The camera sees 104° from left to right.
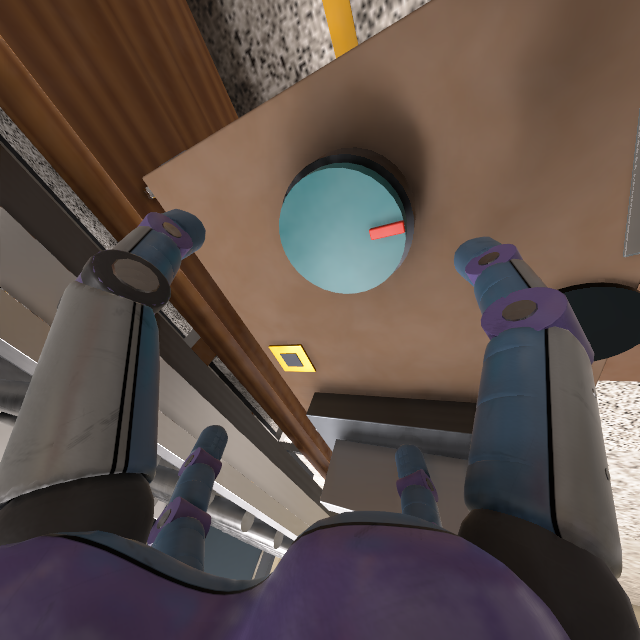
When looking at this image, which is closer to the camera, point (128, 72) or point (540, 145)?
point (540, 145)

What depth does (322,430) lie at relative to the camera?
43.1 cm

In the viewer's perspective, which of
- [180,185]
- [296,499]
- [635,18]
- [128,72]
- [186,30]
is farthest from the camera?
[296,499]

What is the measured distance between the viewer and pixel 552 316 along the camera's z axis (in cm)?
6.6

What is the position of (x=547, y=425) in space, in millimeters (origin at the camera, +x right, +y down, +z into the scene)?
(45, 21, 50)

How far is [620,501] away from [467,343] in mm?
2801

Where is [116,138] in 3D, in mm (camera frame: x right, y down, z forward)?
(-363, -324, 447)

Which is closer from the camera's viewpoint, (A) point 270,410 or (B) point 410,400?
(B) point 410,400

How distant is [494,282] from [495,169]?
5.04 inches

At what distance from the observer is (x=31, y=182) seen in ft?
1.42

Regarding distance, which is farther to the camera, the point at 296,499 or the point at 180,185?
the point at 296,499

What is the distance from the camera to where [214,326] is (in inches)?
25.24

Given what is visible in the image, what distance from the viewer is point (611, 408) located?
50.22 inches

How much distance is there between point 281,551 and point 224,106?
1724 millimetres

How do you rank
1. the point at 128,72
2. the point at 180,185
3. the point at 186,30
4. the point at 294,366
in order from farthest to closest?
the point at 186,30
the point at 128,72
the point at 294,366
the point at 180,185

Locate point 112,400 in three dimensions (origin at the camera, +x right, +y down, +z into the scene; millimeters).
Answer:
(-42, 16, 51)

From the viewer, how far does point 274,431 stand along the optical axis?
9.851ft

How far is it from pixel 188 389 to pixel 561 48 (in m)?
0.74

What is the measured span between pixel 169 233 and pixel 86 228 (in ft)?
7.05

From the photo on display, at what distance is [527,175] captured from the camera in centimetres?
16.6

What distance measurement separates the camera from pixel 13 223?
0.39 meters

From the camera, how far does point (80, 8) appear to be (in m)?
0.41

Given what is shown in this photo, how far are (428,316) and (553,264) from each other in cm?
10.4
